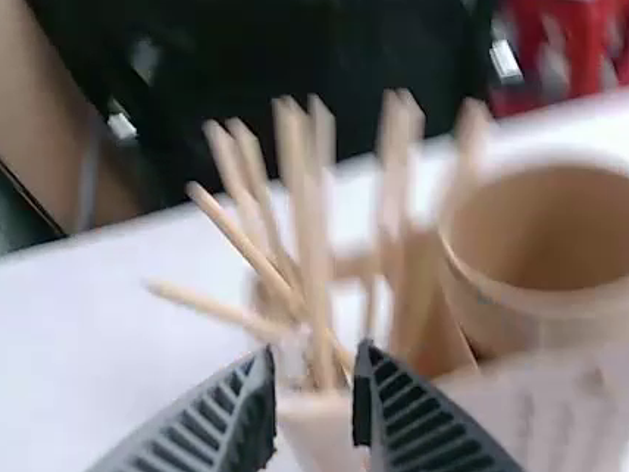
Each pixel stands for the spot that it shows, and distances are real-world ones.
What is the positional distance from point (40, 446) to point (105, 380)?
5.4cm

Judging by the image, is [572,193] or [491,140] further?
[491,140]

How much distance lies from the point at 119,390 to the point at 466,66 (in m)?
0.540

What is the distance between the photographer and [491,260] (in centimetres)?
26.1

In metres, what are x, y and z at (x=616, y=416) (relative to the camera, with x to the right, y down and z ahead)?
(0.115, 0.069, 0.254)

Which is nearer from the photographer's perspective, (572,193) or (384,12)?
(572,193)

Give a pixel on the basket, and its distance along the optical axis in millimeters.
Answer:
(578, 418), 248 millimeters

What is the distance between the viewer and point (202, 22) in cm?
68.1

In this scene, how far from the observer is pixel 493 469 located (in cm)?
9.2

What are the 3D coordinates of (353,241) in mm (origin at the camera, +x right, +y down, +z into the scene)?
(28, 4, 474)

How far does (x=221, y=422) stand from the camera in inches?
4.15

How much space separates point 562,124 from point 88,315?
0.383m

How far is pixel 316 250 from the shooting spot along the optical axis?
9.36 inches

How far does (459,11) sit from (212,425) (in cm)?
68.1

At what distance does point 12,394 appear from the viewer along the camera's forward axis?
0.446 m

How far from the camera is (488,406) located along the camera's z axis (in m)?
0.226

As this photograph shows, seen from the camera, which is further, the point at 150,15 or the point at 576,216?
the point at 150,15

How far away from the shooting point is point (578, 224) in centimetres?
24.7
